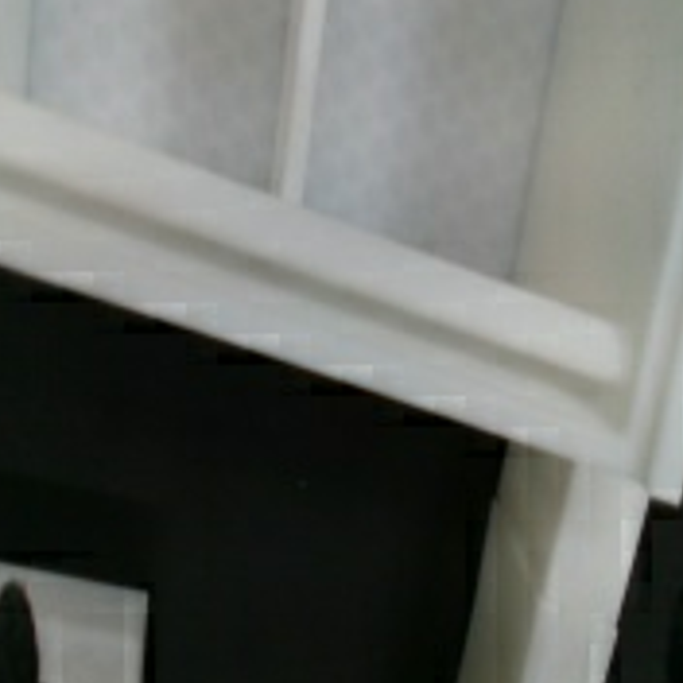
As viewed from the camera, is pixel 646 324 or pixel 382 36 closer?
pixel 646 324

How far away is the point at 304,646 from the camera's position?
0.582 ft

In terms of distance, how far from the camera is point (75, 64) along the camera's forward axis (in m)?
0.142

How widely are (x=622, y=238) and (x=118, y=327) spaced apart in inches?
4.58

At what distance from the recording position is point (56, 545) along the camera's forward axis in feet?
0.533

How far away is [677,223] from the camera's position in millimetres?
108

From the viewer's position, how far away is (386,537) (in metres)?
0.174

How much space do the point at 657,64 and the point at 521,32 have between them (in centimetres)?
4.1

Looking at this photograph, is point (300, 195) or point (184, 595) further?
point (184, 595)

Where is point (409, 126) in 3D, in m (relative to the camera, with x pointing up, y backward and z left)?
(0.030, -0.154, -0.017)

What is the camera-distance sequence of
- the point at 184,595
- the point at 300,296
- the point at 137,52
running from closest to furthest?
the point at 300,296 < the point at 137,52 < the point at 184,595

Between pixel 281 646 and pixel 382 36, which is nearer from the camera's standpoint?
pixel 382 36

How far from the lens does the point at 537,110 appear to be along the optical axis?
0.158 metres

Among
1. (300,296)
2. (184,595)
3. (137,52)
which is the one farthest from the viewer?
(184,595)

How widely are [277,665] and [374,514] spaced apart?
0.125ft

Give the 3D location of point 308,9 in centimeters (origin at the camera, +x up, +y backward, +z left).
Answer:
(3.3, -10.9, 0.6)

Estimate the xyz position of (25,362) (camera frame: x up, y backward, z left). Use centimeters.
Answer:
(-0.3, -15.3, 8.0)

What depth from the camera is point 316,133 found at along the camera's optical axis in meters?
0.152

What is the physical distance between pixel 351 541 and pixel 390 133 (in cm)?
6.5

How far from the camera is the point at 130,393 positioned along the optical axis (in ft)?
0.517

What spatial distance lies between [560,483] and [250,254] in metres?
0.085

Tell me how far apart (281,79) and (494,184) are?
0.187 ft

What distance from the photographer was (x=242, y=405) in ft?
0.532
